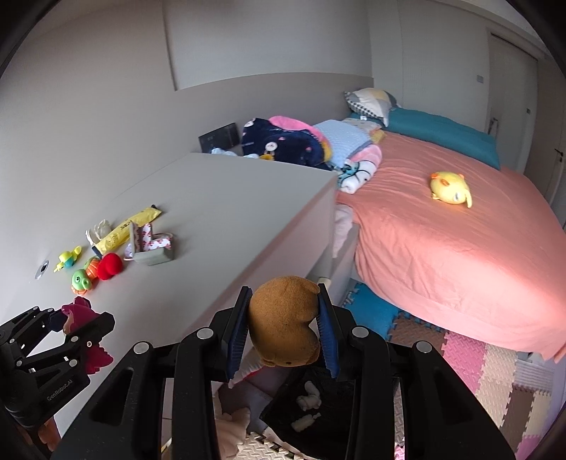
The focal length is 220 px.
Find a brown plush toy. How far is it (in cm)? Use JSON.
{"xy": [283, 305], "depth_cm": 9.5}
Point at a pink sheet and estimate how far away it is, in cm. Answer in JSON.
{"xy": [456, 283], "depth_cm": 60.8}
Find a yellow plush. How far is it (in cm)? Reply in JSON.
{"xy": [449, 187], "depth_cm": 70.0}
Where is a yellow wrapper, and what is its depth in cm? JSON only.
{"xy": [119, 235], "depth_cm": 29.0}
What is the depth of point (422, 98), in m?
1.828
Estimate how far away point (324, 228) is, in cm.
43.4
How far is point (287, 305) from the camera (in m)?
0.095
